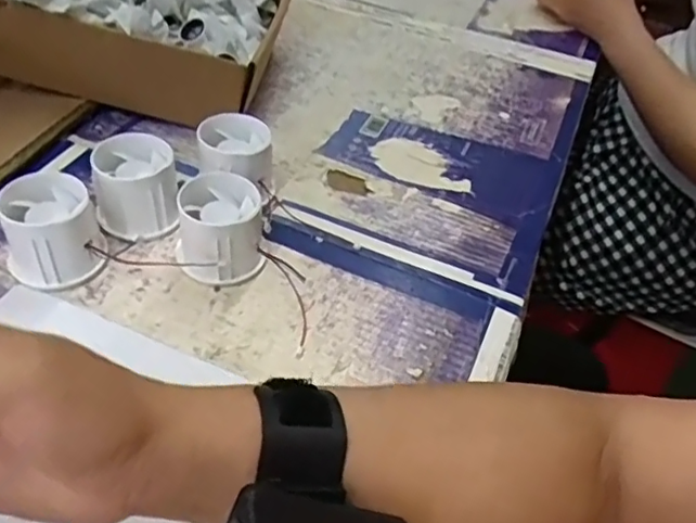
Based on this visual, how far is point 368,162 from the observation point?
523mm

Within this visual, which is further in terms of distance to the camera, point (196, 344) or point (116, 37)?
point (116, 37)

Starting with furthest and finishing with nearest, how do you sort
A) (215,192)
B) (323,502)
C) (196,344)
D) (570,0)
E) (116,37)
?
(570,0) > (116,37) > (215,192) > (196,344) > (323,502)

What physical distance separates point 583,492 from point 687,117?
536 millimetres

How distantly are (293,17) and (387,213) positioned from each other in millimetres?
318

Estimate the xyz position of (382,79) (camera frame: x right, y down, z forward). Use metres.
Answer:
(0.033, -0.175, 0.616)

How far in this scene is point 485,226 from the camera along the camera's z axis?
0.476 metres

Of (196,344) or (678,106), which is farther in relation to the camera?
(678,106)

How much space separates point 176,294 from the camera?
1.317ft

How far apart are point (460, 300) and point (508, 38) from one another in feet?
1.323

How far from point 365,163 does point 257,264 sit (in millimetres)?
150

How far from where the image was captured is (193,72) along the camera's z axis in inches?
18.90

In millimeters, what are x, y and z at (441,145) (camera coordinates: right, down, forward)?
(80, -98, 544)

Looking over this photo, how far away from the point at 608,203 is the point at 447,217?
0.335 metres

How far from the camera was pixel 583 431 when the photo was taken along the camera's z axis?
0.927 ft

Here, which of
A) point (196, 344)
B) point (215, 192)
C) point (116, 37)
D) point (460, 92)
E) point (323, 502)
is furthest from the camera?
point (460, 92)

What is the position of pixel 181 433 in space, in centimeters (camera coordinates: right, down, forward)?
(-6.1, 6.3, 23.5)

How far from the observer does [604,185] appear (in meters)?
0.735

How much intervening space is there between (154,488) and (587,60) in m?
0.636

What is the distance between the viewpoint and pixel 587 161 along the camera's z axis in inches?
29.22

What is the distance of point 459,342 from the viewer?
397mm

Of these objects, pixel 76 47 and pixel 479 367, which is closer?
pixel 479 367

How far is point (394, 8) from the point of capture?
0.729 meters
